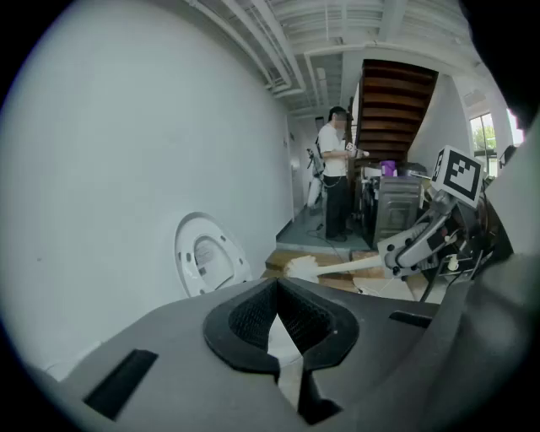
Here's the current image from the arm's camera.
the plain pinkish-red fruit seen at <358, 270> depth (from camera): Plain pinkish-red fruit not visible
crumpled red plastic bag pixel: Not found
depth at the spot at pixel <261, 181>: 1.48 m
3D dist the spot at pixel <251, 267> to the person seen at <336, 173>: 1.45 m
